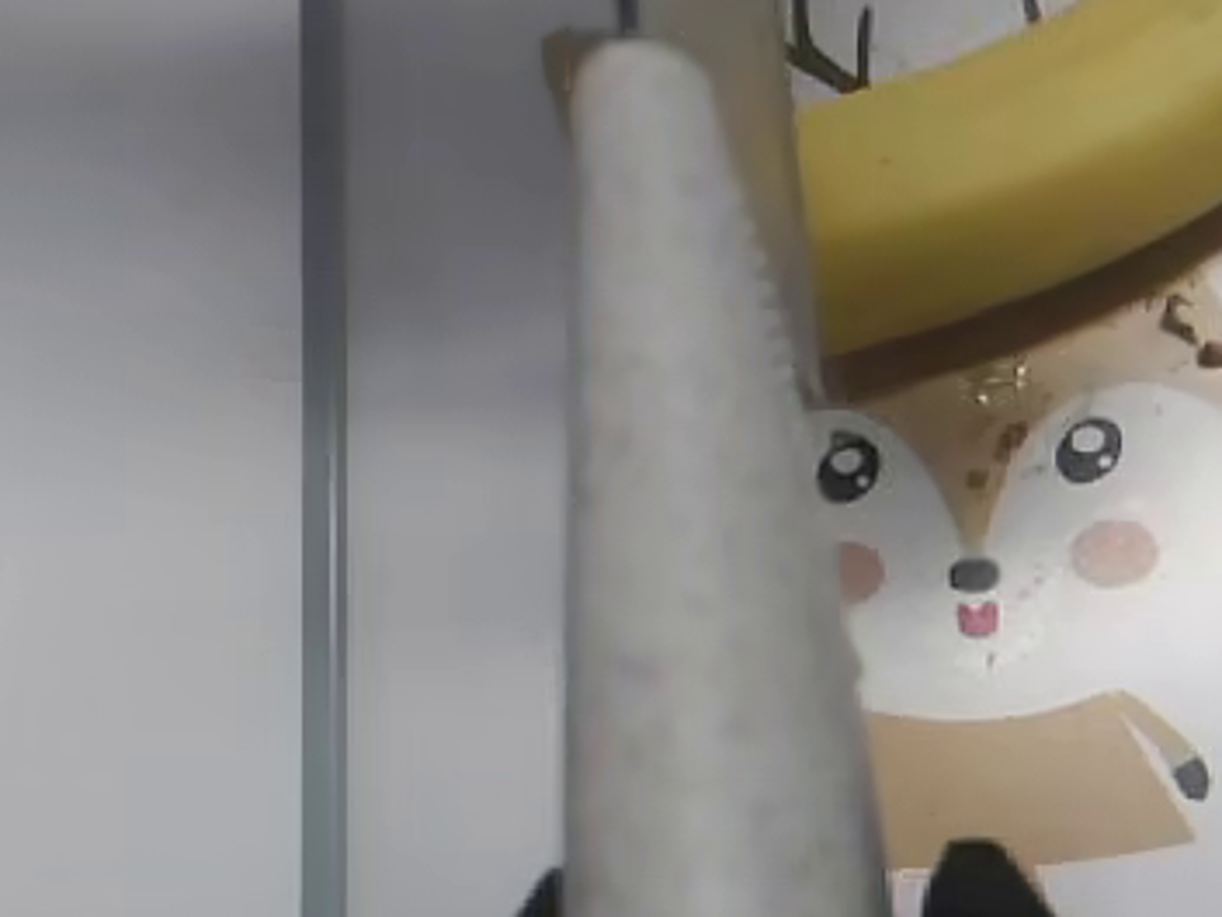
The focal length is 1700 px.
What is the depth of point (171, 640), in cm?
30.3
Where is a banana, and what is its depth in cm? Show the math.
Pixel: (987, 178)
Edge pixels: (1084, 2), (1198, 212)
Size in pixels = √((1198 − 1084)² + (212 − 2)²) = 239 px
Real size ≈ 3.5 cm
Depth = focal length × real size ÷ size in pixels = 1700 × 3.5 ÷ 239 = 24.9 cm
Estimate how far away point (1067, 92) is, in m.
0.248
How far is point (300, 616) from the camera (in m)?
0.299
